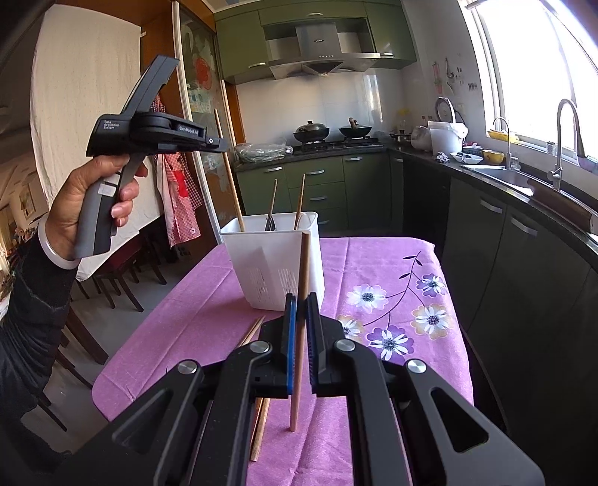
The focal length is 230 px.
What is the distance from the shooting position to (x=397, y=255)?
475 mm

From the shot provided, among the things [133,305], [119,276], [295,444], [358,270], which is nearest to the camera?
[295,444]

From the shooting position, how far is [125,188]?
17.6 cm

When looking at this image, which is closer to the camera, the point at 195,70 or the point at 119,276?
the point at 195,70

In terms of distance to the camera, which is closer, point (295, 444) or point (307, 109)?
point (295, 444)

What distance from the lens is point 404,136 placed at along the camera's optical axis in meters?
1.728

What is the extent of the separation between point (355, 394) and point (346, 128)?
2072 millimetres

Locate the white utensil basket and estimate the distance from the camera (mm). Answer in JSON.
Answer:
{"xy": [275, 269], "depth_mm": 338}

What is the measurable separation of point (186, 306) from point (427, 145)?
1.552 metres

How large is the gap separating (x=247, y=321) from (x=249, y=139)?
2173 millimetres

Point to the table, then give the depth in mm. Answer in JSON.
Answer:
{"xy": [209, 299], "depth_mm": 450}

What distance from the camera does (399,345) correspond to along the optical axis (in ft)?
0.929

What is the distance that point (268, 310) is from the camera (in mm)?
398

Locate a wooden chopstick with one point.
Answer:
(302, 295)

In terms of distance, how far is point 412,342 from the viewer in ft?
0.921

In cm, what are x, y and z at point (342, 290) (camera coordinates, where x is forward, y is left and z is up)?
(41.2, -8.3, -8.0)

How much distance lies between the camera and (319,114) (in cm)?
200.2

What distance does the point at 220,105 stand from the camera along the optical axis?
1591 millimetres

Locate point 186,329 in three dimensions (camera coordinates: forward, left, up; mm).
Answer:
(377, 208, -155)

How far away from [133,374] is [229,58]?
219.9cm
